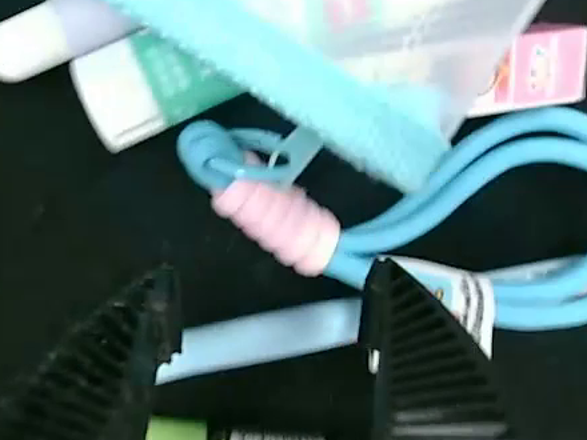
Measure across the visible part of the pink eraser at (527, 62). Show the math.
Actual span ~ 1.7 cm
Endpoints: (524, 33), (534, 107)
Span in the image = sqrt((534 - 524)**2 + (107 - 33)**2) = 75 px
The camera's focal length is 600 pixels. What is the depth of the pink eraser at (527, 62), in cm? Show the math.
Distance from the camera = focal length * actual span / span in the image = 600 * 1.7 / 75 = 13.6 cm
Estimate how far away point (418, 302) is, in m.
0.11
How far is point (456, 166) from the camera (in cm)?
14.7
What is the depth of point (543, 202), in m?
0.16
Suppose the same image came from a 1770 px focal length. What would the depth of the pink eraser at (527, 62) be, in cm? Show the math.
Distance from the camera = focal length * actual span / span in the image = 1770 * 1.7 / 75 = 40.1 cm
